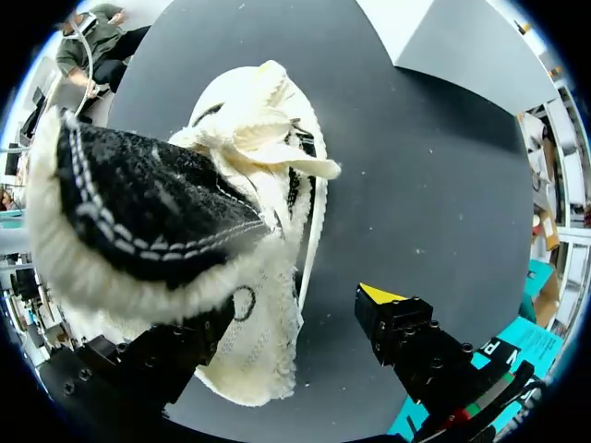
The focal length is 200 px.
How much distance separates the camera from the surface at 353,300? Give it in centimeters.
14.6
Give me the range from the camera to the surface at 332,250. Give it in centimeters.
14.6
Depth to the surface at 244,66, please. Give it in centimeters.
14.4
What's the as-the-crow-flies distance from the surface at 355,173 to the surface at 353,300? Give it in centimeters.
10.2
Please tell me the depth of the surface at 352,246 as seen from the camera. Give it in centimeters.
14.6
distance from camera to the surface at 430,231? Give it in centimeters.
14.3
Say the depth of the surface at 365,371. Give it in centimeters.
14.8
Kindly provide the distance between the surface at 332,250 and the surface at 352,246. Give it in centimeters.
1.6
